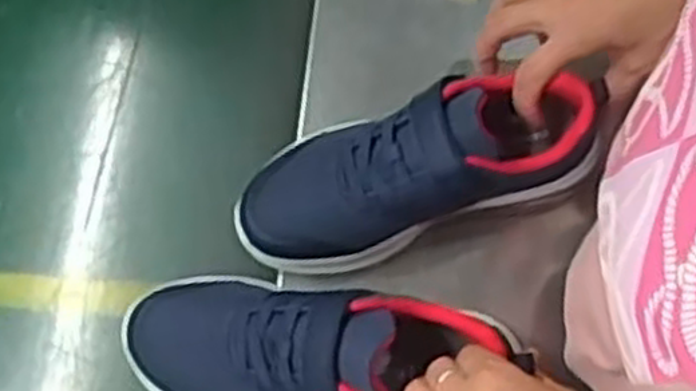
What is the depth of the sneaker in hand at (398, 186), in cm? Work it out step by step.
Opposite edges: (236, 234), (605, 98)
True size ≈ 25.6 cm
Size in pixels = √((605 - 236)² + (234 - 98)²) = 393 px
Focal length ≈ 990 px
Distance = focal length × true size / size in pixels = 990 × 25.6 / 393 = 64.5 cm
